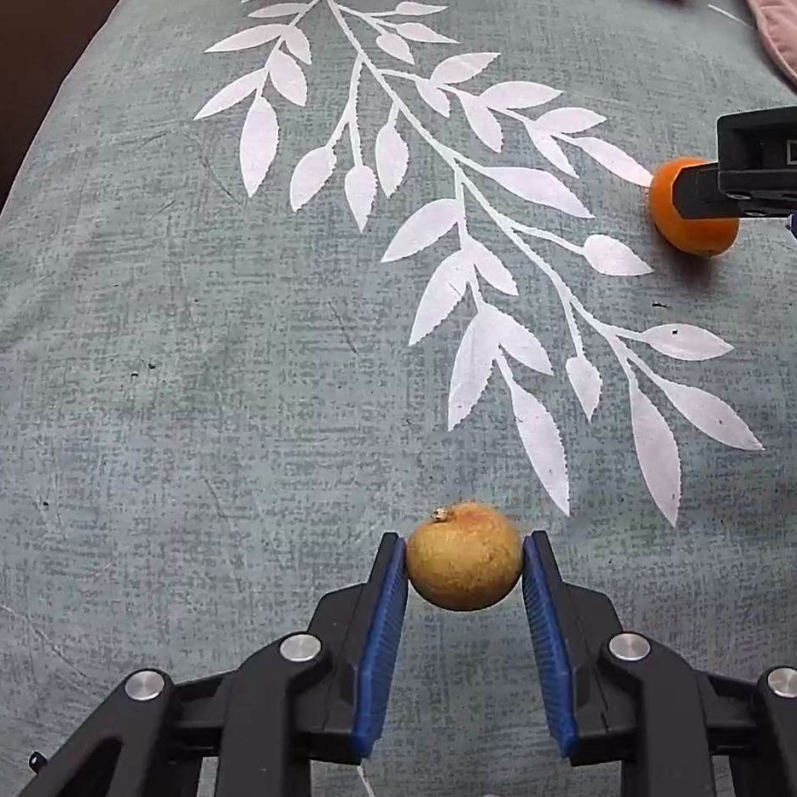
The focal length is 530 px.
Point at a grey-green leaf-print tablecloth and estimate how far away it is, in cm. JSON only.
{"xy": [214, 406], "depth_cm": 16.4}
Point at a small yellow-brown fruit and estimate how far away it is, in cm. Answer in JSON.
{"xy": [463, 555], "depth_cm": 10.9}
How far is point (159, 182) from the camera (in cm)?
17.6
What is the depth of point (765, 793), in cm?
4.7
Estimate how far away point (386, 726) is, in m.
0.149
